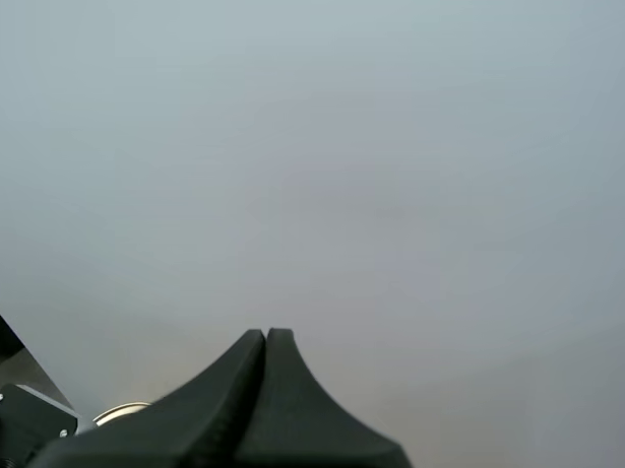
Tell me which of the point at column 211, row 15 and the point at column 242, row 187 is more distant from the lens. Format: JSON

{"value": "point at column 242, row 187"}

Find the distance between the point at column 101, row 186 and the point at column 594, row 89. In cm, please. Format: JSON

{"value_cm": 42.1}

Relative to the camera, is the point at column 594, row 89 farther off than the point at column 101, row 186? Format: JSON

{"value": false}

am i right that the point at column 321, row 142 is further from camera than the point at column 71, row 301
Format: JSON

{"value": false}

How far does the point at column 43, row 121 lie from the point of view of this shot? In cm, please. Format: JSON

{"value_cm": 38.7}

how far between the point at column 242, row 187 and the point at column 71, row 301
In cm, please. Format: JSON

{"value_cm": 39.4}

